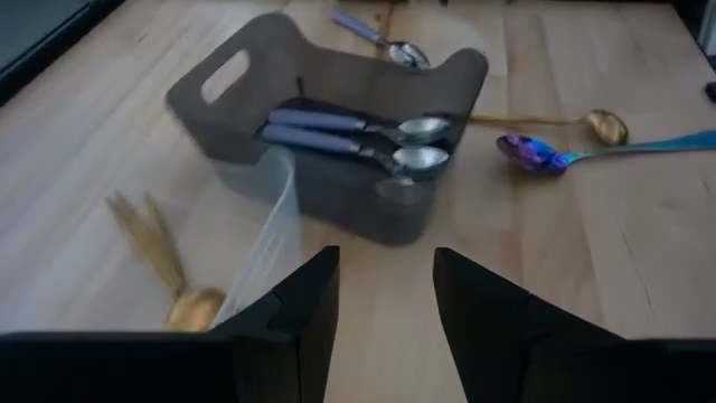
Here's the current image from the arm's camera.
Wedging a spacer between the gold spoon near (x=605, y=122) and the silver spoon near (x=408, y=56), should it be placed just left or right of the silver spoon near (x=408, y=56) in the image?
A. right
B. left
A

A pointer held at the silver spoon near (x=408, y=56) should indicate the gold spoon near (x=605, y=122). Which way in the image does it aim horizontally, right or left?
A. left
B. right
B

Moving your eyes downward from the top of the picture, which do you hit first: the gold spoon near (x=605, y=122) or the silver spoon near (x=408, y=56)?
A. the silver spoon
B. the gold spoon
A

